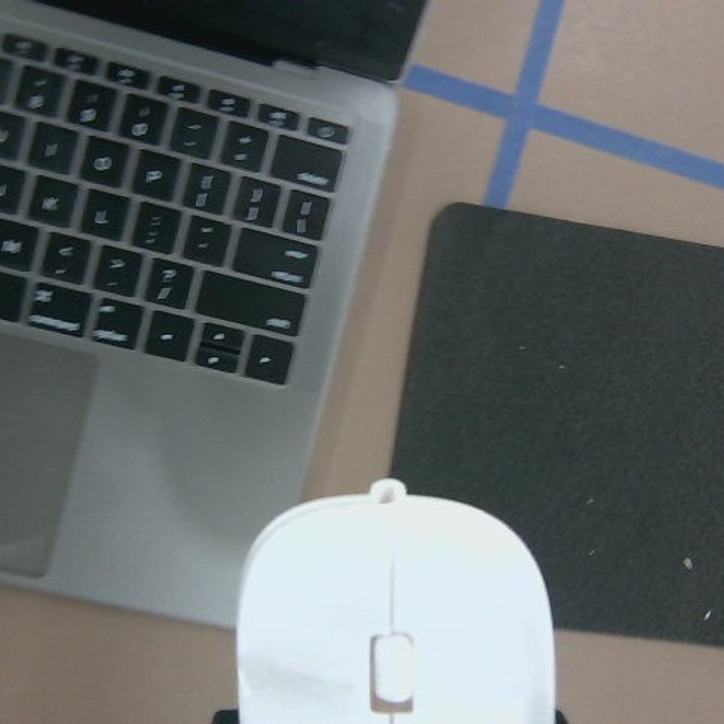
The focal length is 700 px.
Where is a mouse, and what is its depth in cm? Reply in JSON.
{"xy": [394, 604], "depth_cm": 13.2}
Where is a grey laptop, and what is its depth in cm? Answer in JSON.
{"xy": [113, 196], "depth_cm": 25.9}
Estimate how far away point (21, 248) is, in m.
0.26
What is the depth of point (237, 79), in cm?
26.2
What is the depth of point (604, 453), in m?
0.29
